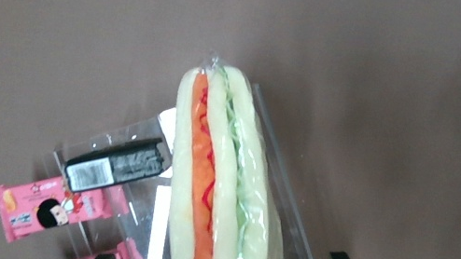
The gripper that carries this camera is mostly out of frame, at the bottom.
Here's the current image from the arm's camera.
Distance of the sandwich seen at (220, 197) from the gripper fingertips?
Approximately 6.7 centimetres

